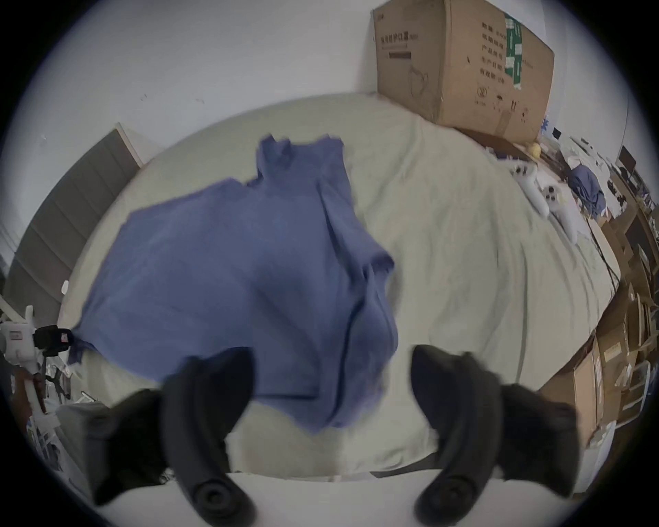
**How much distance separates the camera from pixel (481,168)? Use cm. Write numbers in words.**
twenty-eight centimetres

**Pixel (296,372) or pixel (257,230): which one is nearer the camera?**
pixel (296,372)

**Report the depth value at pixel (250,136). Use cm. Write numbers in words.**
forty-five centimetres

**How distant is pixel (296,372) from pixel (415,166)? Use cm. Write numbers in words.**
thirty-four centimetres

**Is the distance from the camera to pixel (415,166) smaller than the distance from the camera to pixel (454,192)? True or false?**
false

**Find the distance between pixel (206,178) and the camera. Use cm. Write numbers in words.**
thirty-five centimetres

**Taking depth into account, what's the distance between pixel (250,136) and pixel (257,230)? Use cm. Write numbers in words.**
thirty-nine centimetres

